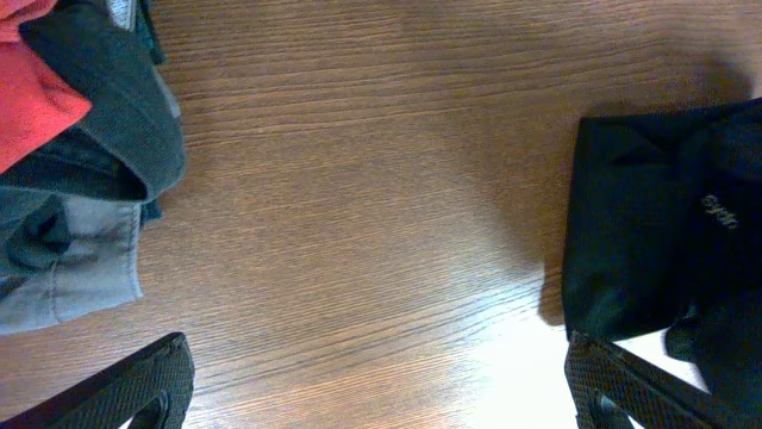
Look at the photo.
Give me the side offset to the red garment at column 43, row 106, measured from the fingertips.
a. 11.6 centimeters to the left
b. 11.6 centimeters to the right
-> a. 11.6 centimeters to the left
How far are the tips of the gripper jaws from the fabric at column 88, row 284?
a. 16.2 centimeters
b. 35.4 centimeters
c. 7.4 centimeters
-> a. 16.2 centimeters
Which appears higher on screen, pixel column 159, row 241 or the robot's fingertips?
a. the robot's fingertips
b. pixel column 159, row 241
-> b. pixel column 159, row 241
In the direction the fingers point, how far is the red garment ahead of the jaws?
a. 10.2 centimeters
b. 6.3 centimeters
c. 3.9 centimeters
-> b. 6.3 centimeters
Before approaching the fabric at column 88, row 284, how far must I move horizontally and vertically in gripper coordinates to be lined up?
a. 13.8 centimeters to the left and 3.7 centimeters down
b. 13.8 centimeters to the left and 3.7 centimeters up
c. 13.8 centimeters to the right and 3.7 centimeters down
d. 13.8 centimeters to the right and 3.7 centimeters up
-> a. 13.8 centimeters to the left and 3.7 centimeters down
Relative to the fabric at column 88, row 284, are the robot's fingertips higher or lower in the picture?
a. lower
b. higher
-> a. lower
